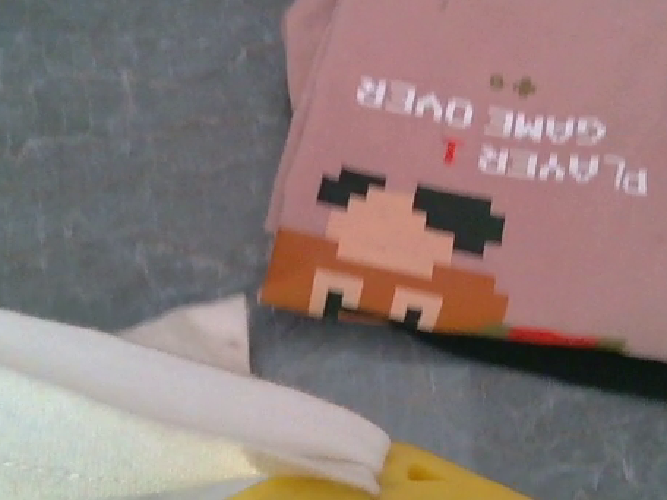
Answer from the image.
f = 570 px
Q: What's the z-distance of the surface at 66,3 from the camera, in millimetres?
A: 352 mm
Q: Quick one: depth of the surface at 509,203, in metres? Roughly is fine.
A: 0.25 m
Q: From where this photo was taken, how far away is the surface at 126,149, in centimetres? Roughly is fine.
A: 32 cm
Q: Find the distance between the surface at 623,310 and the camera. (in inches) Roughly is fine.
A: 9 in
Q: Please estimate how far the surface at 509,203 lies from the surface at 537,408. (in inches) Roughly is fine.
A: 4 in
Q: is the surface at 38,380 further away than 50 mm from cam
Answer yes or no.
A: yes
